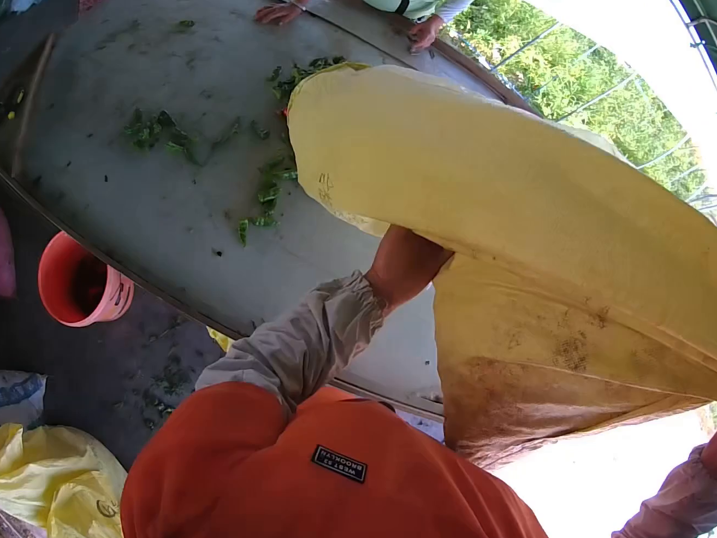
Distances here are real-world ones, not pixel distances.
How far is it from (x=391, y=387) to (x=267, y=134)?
2.104 feet

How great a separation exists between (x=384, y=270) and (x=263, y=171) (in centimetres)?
43.1

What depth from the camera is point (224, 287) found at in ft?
2.057

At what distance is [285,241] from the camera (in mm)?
696

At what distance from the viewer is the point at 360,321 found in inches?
16.16

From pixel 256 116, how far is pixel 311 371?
2.048 feet

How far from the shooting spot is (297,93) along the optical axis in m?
0.671

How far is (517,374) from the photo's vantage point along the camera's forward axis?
30.5 centimetres

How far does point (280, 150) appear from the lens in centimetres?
73.2

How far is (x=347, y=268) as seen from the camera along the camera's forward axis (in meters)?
0.707

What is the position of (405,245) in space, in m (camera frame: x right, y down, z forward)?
(0.060, -0.030, 0.428)

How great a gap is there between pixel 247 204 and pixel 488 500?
2.174 feet

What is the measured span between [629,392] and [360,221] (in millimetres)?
515

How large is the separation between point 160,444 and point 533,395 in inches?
13.64

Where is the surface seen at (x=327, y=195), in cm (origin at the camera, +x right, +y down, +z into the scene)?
(-5.2, -12.1, 54.7)

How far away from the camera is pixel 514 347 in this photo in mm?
303

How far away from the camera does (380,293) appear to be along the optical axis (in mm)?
426

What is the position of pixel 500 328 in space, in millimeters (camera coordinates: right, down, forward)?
(145, 62, 320)
